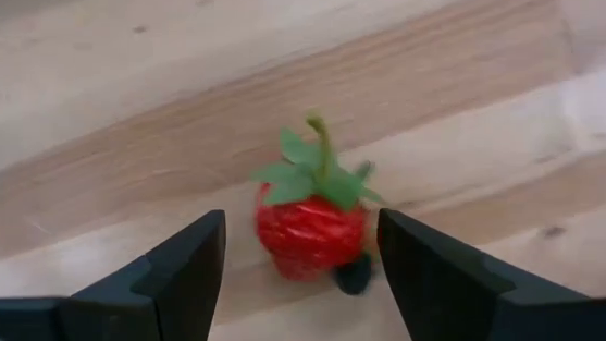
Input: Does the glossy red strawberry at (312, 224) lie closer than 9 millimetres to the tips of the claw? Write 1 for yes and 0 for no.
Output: 0
